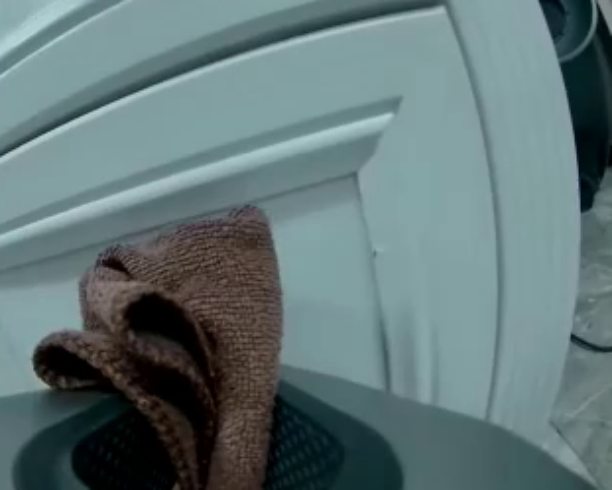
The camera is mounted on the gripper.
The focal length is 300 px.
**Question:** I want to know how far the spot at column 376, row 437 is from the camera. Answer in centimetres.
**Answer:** Roughly 6.3 centimetres.

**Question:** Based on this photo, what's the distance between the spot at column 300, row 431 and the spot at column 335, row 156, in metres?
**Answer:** Just about 0.083 metres.

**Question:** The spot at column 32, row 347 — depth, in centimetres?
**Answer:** Close to 11.0 centimetres.

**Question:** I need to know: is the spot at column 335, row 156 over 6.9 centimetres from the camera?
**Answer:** Yes.

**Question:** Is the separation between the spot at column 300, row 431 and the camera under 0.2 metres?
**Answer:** Yes.

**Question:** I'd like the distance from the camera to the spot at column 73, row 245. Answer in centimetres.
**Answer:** The spot at column 73, row 245 sits about 9.7 centimetres away.

